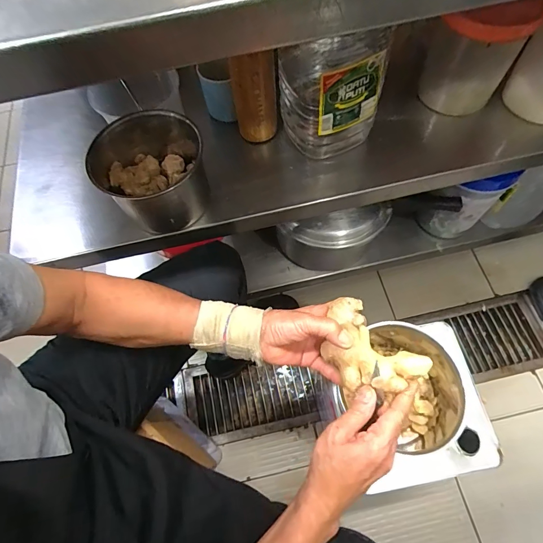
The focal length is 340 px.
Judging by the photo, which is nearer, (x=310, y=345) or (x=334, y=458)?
(x=334, y=458)

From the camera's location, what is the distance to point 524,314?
3.313 feet

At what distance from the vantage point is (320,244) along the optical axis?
2.321ft

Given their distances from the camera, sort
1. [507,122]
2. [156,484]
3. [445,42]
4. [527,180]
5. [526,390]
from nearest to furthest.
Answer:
[156,484] < [445,42] < [507,122] < [527,180] < [526,390]

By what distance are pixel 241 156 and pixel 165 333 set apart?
0.347m

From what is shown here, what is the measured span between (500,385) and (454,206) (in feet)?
1.773

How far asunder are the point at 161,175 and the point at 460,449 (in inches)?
25.80

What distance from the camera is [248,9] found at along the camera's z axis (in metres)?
0.245

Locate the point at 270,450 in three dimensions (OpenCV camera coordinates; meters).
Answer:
(-0.002, 0.460, 0.888)

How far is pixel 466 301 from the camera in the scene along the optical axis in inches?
40.59

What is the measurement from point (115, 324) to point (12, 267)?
131mm

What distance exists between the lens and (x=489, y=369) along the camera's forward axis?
959mm

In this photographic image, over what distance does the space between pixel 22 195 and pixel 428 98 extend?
72.6cm

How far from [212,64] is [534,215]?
0.819 meters

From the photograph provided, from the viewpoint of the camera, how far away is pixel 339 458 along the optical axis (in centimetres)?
37.7

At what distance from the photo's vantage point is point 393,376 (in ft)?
1.363

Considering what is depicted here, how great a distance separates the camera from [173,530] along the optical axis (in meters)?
0.435

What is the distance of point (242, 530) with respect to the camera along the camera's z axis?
487mm

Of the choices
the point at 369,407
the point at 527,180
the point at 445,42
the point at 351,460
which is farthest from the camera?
the point at 527,180

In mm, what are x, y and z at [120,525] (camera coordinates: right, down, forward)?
(-183, 308, 418)

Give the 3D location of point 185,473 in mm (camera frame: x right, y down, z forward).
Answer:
(-121, 287, 488)

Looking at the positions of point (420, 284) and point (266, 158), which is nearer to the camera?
point (266, 158)

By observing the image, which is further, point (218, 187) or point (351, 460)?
point (218, 187)
